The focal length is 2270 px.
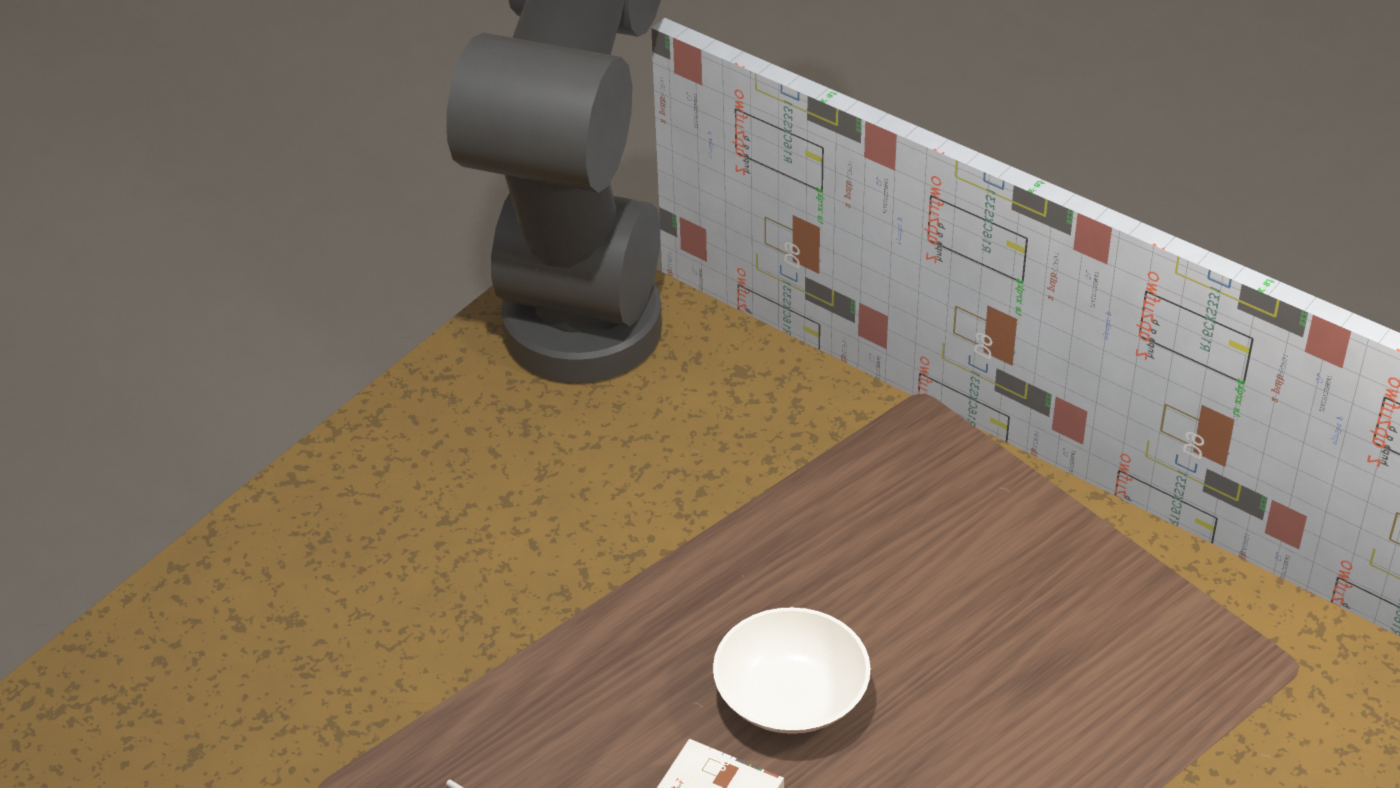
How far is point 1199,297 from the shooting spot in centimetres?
185.6

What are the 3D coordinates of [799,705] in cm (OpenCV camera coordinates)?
(7.4, 23.1, 168.2)

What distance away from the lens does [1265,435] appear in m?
1.90

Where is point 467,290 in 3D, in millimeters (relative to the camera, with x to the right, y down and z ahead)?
(-334, -149, 3259)

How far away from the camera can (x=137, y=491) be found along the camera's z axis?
2985 mm

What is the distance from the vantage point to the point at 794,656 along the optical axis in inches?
67.47

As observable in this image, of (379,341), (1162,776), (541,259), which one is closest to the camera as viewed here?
(1162,776)

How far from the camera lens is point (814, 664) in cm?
170.9

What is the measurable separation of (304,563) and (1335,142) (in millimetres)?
2160

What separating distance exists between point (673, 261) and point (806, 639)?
2.148 feet

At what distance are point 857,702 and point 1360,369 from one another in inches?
19.52

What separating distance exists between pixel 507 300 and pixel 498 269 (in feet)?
0.16

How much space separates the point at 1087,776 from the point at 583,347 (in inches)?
22.46

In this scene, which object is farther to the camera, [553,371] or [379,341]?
[379,341]

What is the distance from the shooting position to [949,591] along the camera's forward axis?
1764mm

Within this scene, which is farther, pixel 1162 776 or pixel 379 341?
pixel 379 341

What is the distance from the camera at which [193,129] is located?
139.71 inches

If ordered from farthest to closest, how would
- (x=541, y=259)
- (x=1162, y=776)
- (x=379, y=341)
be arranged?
1. (x=379, y=341)
2. (x=541, y=259)
3. (x=1162, y=776)

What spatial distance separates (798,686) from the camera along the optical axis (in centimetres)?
169.5

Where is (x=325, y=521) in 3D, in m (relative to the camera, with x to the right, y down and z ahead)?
(-0.302, 0.103, 1.833)

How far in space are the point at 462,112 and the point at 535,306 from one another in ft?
0.83

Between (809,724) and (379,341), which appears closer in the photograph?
(809,724)

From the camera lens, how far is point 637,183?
3427mm
